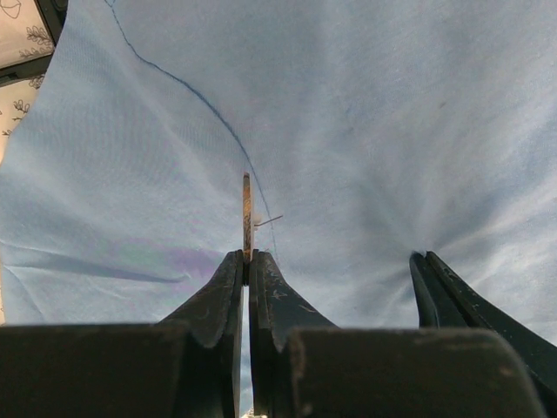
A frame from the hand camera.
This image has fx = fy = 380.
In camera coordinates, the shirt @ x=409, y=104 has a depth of 17.2cm.
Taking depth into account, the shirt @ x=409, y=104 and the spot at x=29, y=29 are 17.4cm apart.
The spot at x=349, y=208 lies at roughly 19.0cm from the camera.
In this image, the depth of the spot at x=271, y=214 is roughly 19.0cm.
